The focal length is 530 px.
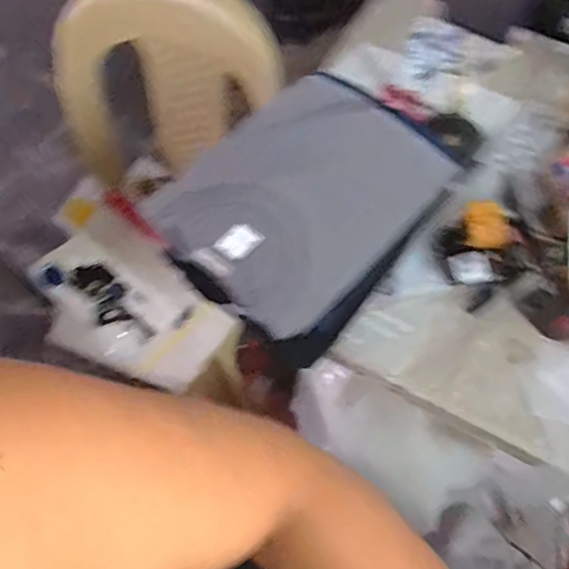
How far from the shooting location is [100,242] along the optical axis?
117.5 centimetres

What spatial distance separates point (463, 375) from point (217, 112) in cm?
73.8

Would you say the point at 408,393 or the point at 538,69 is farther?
the point at 538,69

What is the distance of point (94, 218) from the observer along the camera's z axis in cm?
118.7

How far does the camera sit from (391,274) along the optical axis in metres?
0.684

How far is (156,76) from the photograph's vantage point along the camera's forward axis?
3.559ft

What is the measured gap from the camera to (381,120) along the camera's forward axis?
63.9 cm

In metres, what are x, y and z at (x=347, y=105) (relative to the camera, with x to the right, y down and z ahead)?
(0.075, -0.206, 0.633)

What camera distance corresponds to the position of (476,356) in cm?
62.9

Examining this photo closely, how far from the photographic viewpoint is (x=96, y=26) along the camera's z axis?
1.004 meters

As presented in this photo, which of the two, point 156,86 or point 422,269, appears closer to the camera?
point 422,269

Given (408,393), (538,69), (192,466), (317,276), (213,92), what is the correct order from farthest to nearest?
(213,92)
(538,69)
(408,393)
(317,276)
(192,466)

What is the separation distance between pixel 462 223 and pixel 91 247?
2.636 feet

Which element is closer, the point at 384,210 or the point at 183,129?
the point at 384,210

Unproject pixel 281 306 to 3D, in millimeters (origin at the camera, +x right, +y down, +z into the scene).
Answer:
(-2, 23, 547)

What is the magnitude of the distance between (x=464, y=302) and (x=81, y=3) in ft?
2.711

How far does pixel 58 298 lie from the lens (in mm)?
1151

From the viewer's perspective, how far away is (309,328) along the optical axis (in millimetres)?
550

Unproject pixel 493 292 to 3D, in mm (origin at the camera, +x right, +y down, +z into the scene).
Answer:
(269, 11, 670)

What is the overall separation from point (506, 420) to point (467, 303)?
15.3cm

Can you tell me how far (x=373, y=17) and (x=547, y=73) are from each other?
30.1cm

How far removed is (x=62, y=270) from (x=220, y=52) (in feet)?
1.807

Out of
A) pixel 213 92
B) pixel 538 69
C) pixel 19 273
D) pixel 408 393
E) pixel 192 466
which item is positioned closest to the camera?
pixel 192 466
